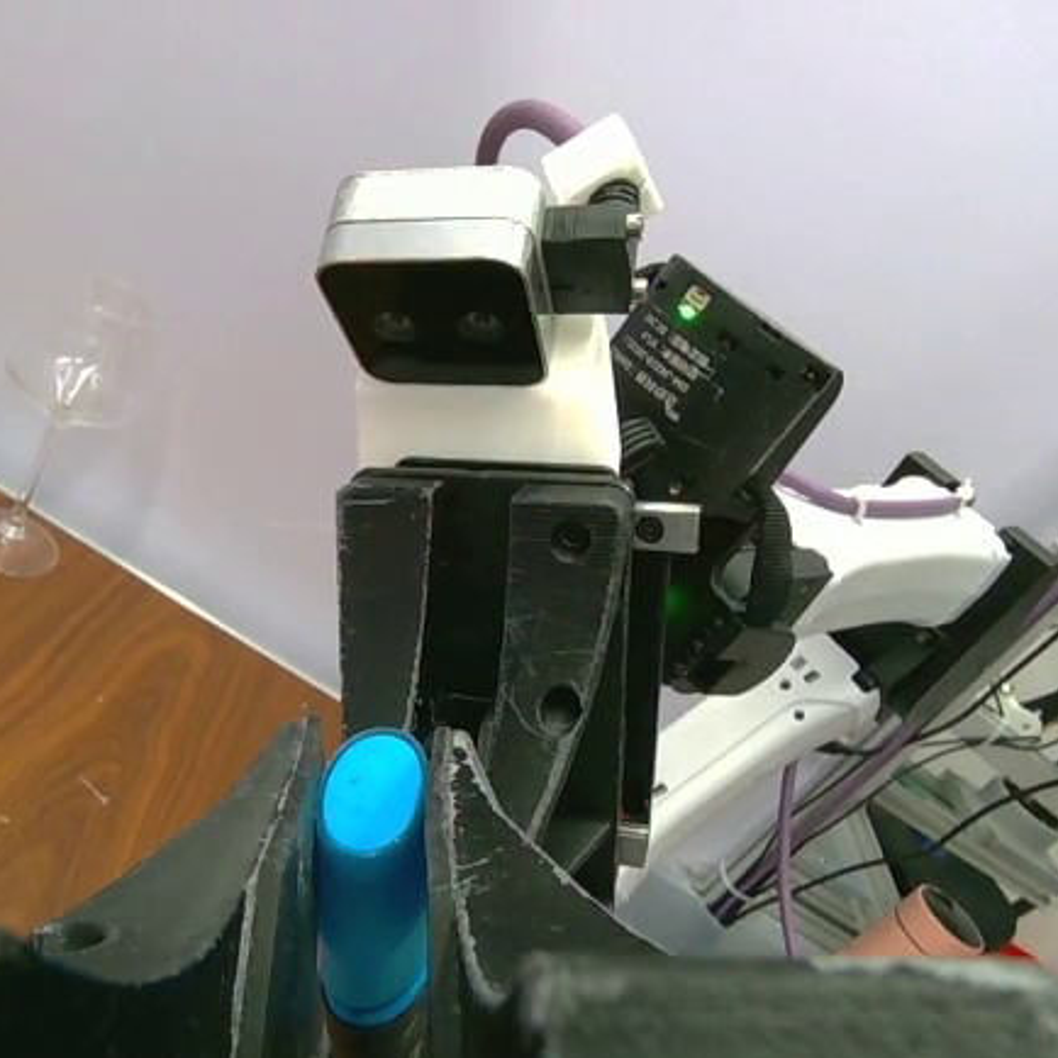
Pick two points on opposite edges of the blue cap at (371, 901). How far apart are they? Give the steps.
True size: about 4.3 cm
Edge pixels: (368, 732), (374, 1024)
Size in pixels = sqrt((374 - 368)^2 + (1024 - 732)^2) = 292 px
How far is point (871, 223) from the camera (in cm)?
63.6
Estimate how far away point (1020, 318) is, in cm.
64.5
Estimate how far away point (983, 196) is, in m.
0.618
